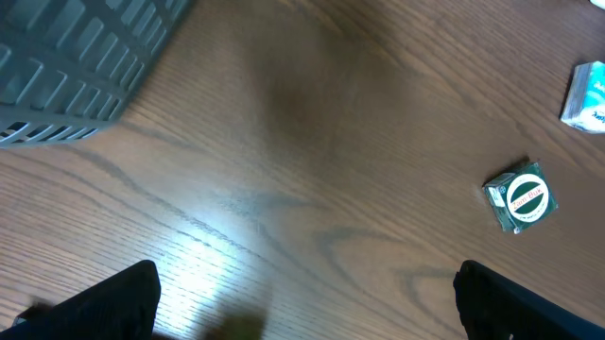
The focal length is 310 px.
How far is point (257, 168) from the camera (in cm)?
32.9
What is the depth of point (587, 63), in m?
0.369
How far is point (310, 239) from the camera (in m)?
0.339
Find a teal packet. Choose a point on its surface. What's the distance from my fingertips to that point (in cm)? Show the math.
Where the fingertips would meet: pixel (301, 279), depth ≈ 9.5 cm
Teal packet: pixel (585, 94), depth ≈ 36.0 cm
Forward = object depth - fingertip depth = 36.0 - 9.5 = 26.5 cm
Right of the fingertips ≈ 33.3 cm
Down from the fingertips ≈ -12.4 cm
Distance = √(forward² + right² + down²) = √(26.5² + 33.3² + (-12.4)²) = 44.3 cm
